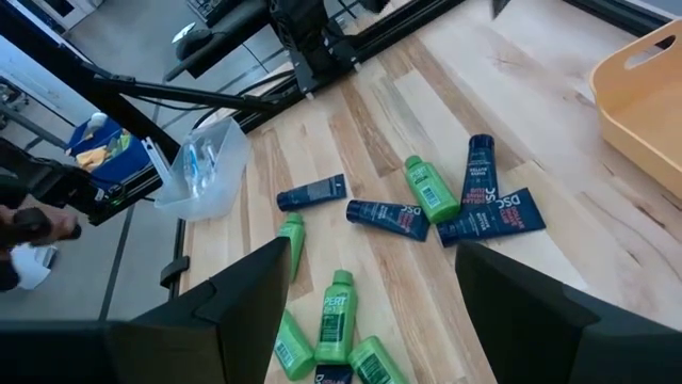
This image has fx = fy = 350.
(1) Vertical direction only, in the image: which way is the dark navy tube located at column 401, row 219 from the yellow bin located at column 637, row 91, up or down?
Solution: down
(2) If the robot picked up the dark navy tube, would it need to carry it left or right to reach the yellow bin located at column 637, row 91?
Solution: right
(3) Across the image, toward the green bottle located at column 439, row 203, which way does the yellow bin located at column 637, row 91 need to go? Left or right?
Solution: left
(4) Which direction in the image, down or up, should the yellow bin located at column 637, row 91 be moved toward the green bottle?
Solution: down
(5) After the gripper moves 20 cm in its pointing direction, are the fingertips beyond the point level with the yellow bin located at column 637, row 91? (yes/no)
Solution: no
